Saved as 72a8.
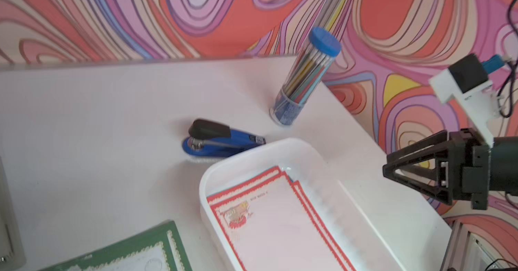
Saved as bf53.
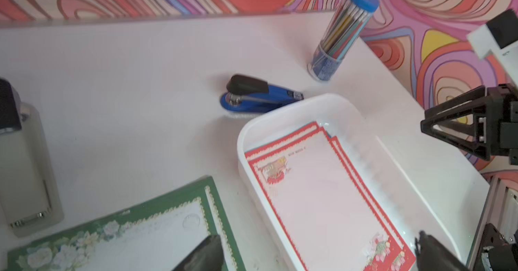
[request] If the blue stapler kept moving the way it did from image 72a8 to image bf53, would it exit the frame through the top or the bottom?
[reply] the top
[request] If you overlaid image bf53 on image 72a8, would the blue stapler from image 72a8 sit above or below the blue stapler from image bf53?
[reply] below
